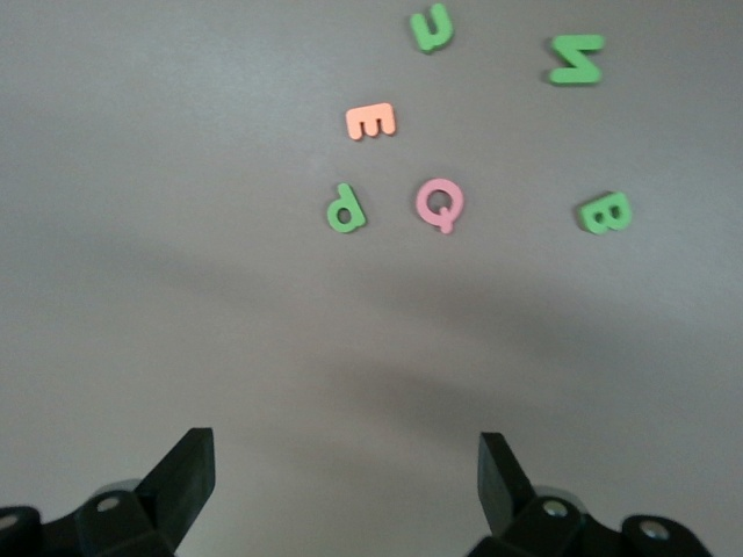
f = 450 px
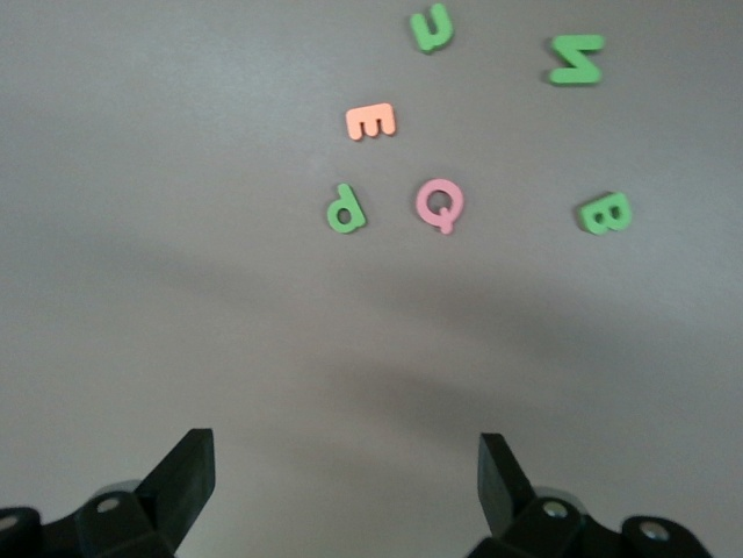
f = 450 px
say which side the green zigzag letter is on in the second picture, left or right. Right
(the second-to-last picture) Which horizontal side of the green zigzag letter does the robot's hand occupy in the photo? Left
